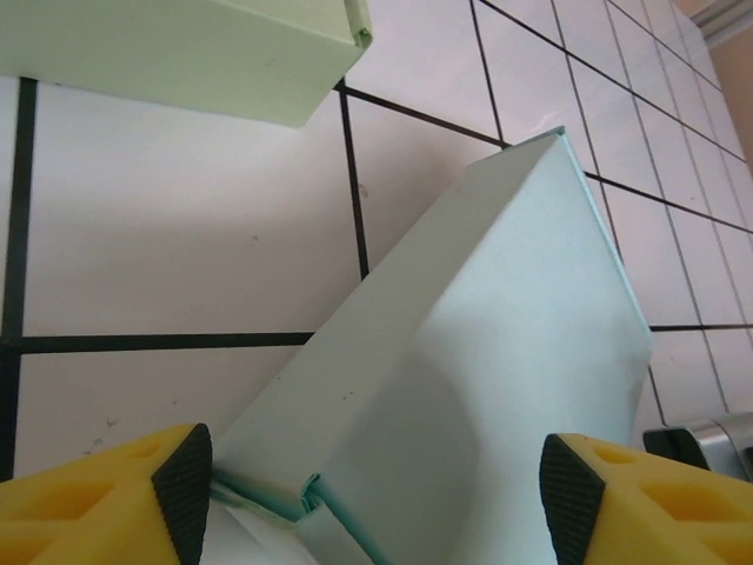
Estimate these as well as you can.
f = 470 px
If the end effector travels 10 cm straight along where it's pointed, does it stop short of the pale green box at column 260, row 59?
No.
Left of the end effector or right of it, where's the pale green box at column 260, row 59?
left
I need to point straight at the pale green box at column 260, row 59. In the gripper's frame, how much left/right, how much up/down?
Left by 3.4 cm; up by 7.1 cm.
